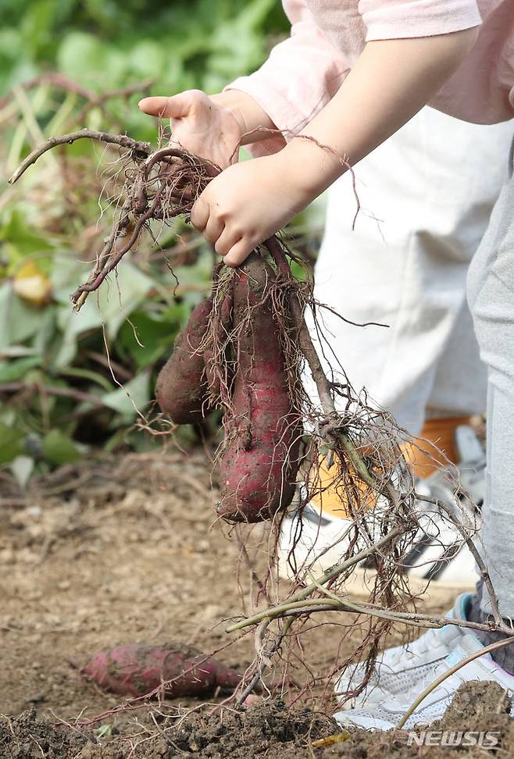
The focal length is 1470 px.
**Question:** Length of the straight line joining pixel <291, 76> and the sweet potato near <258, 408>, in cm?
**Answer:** 23.7cm

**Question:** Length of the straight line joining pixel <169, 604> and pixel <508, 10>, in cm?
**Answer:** 55.6cm

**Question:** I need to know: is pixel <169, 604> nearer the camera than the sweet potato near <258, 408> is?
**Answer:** No

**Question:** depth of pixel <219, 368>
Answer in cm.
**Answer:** 94.2cm

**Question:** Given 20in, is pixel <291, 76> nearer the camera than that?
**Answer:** No

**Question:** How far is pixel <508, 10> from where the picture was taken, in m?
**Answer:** 0.921m

